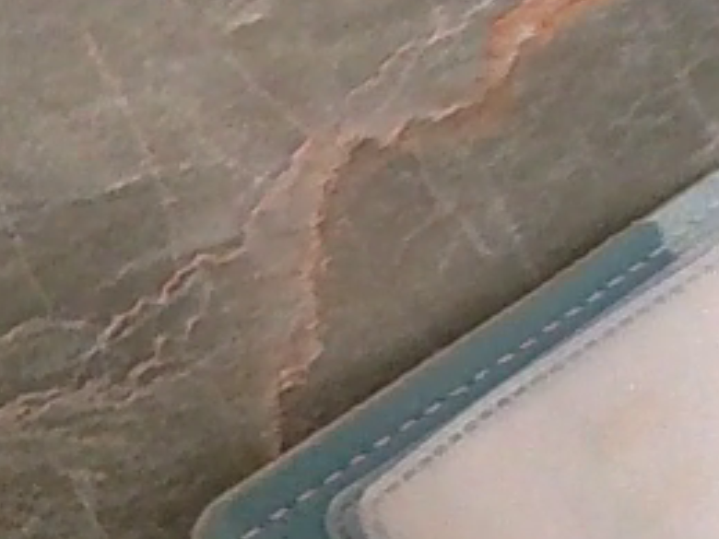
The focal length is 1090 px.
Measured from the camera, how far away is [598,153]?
0.119 m

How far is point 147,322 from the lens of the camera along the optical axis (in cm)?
10.5

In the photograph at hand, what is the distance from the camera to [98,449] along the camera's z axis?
0.338 ft

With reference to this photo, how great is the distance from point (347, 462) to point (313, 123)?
0.034 meters

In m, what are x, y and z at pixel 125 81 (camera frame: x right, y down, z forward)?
(-0.023, -0.018, 0.105)

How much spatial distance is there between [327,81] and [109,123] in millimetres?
22

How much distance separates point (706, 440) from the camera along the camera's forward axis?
11.5cm

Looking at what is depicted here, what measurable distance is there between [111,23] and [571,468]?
0.063 metres

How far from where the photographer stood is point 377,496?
0.346 ft

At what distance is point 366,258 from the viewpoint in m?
0.111

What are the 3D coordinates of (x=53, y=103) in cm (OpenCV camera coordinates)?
(-2.9, -1.6, 10.3)

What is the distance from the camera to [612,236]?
0.119 m

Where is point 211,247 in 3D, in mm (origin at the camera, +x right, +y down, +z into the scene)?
(-15, -2, 107)

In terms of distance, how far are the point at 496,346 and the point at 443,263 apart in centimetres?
1.0

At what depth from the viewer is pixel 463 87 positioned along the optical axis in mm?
115

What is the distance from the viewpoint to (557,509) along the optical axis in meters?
0.110

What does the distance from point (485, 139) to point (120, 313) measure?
0.042m

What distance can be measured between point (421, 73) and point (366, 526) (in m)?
0.046
